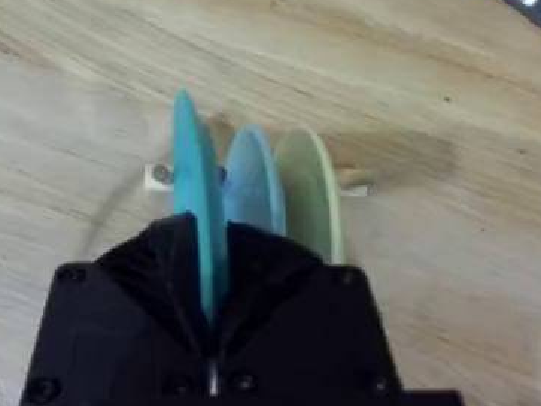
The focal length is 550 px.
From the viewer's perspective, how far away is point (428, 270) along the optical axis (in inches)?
13.19

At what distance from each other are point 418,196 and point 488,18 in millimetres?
116

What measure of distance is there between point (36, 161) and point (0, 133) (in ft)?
0.09

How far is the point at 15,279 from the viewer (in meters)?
0.30

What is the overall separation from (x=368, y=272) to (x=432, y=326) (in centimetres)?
4.9

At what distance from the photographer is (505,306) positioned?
1.118 ft

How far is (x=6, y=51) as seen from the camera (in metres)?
0.30

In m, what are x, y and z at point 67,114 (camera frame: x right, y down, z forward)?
(-0.119, -0.052, 0.309)

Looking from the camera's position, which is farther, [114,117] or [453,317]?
[453,317]

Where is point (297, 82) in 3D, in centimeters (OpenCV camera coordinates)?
(1.5, -7.2, 32.8)

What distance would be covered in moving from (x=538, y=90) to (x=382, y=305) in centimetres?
16.0

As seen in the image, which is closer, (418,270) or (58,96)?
(58,96)

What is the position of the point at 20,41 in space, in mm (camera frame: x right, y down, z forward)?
(-148, -96, 306)

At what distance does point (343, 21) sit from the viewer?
0.33 metres

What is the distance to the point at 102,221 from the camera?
0.31 m

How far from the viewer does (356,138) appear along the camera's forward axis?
0.33 m

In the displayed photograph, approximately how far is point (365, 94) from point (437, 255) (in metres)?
0.10

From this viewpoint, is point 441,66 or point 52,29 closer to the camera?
point 52,29

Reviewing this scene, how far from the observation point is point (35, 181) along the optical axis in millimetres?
306

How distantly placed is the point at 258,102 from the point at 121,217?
10.6cm

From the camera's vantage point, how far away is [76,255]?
1.009 ft
